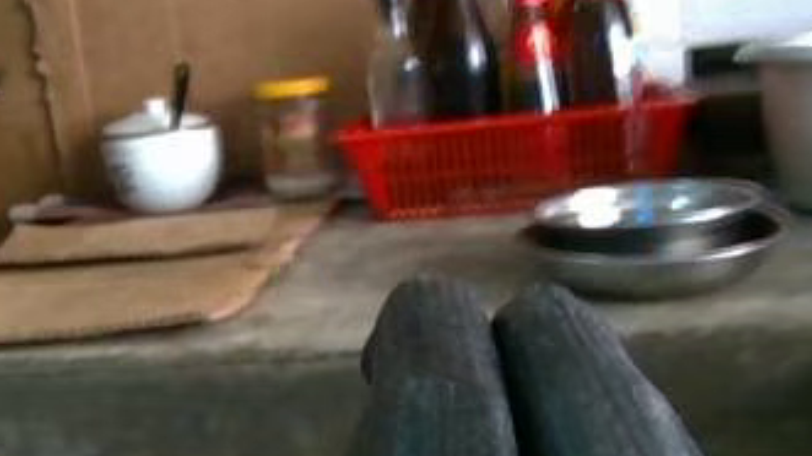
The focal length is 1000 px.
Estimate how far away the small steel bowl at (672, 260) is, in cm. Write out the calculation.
True size ≈ 12.3 cm
Endpoints: (550, 277), (773, 247)
Size in pixels = √((773 - 550)² + (277 - 247)²) = 225 px
Distance from the camera = focal length × true size / size in pixels = 1000 × 12.3 / 225 = 54.7 cm
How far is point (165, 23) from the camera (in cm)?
107.0
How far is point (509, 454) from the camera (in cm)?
6.9
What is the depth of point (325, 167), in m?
1.008
